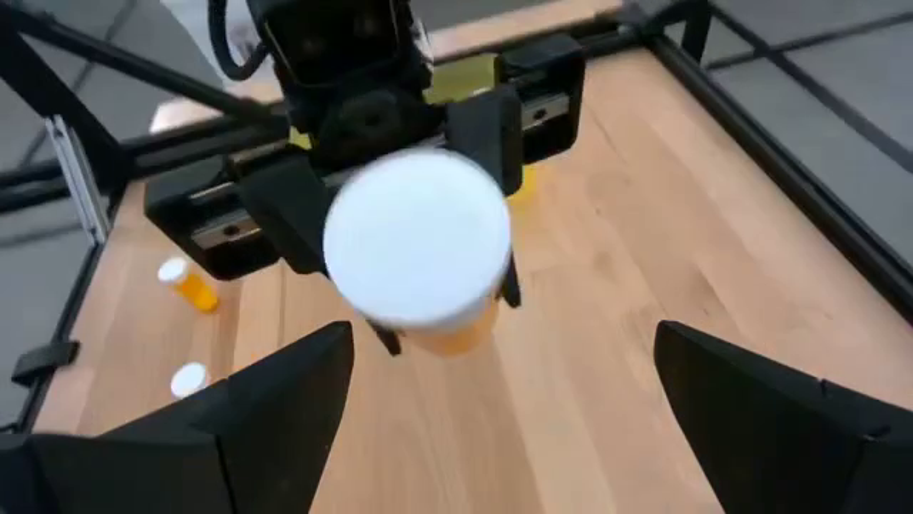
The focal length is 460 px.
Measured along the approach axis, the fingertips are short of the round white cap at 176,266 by 29.1 cm.
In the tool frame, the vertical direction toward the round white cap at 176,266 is down.
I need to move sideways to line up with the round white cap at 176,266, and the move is 26.9 cm to the left.
